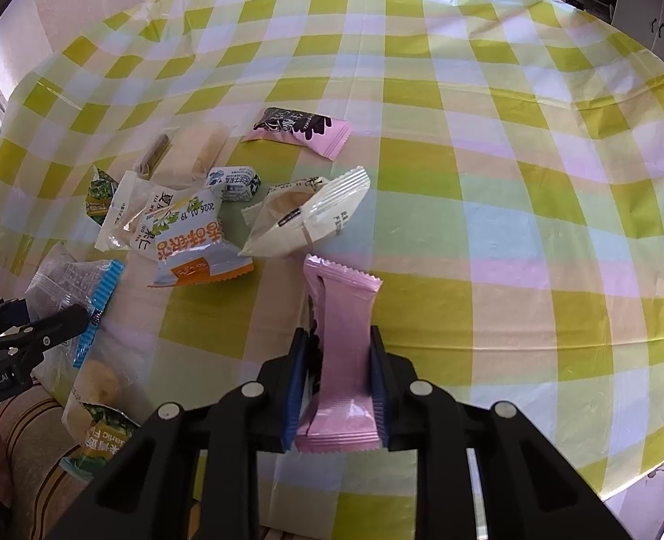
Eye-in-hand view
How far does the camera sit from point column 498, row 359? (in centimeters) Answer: approximately 12.0cm
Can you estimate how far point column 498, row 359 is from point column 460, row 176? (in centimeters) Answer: approximately 12.3cm
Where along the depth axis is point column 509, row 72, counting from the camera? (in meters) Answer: approximately 0.215m
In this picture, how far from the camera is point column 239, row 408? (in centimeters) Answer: approximately 6.8cm
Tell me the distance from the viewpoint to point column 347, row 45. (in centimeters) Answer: approximately 27.0cm
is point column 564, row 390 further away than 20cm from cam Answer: nope
